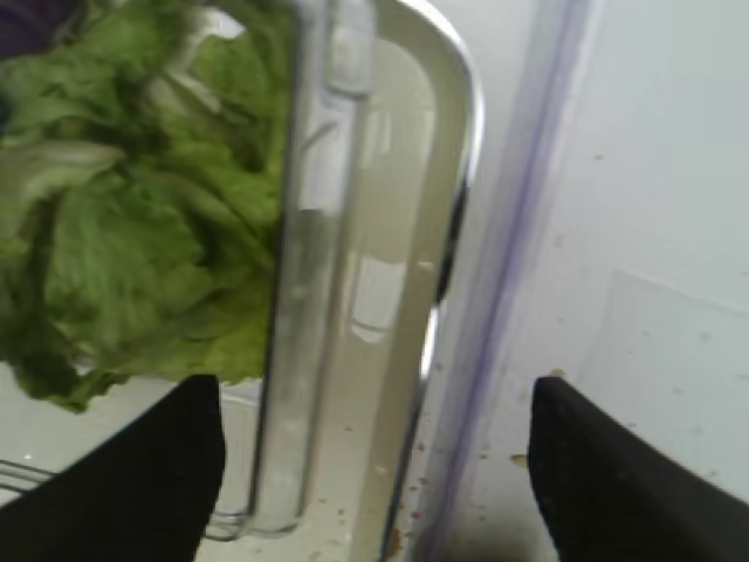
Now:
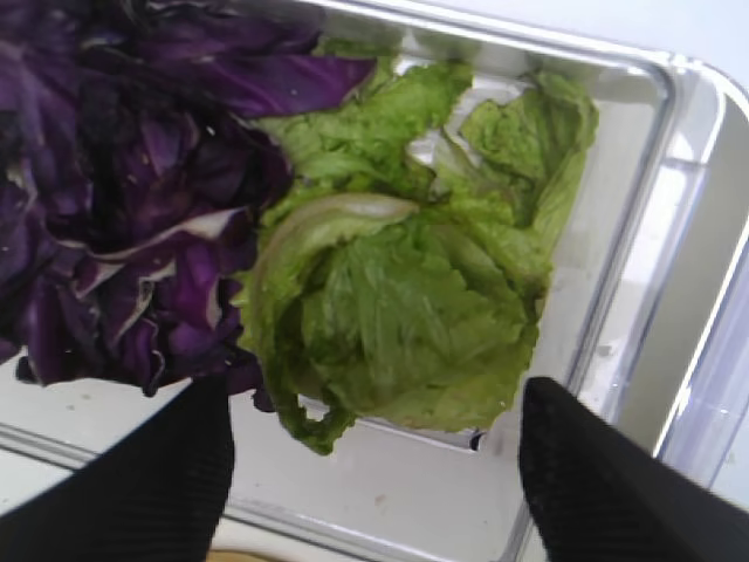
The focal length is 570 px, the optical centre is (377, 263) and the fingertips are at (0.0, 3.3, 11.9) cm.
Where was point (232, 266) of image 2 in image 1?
out of view
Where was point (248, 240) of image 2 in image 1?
out of view
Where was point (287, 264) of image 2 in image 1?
[6, 219]
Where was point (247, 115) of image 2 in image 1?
out of view
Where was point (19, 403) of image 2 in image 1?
out of view
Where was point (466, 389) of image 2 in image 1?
[230, 339]
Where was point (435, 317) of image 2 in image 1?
[149, 267]
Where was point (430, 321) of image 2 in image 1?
[144, 272]
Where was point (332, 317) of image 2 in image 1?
[65, 274]
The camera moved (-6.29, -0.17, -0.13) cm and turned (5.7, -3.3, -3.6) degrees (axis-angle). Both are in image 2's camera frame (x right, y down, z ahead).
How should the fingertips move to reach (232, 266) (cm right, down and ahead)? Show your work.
Same point in image 1: out of view, so can't triangulate
Depth by eye ≈ 17.2 cm
Right of the camera = (x − centre x) × depth / focal length = (232 − 377) × 17.2 / 570 = -4.4 cm
Down from the camera = (y − centre y) × depth / focal length = (266 − 263) × 17.2 / 570 = 0.1 cm
From the fingertips = (right, down, depth) − fingertips = (-4.4, 0.1, 17.2) − (0.0, 3.3, 11.9) = (-4.4, -3.2, 5.3) cm
Between the fingers? no
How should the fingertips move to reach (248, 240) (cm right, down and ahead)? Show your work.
Same point in image 1: out of view, so can't triangulate
Depth by eye ≈ 16.7 cm
Right of the camera = (x − centre x) × depth / focal length = (248 − 377) × 16.7 / 570 = -3.8 cm
Down from the camera = (y − centre y) × depth / focal length = (240 − 263) × 16.7 / 570 = -0.7 cm
From the fingertips = (right, down, depth) − fingertips = (-3.8, -0.7, 16.7) − (0.0, 3.3, 11.9) = (-3.8, -4.0, 4.8) cm
Between the fingers? no
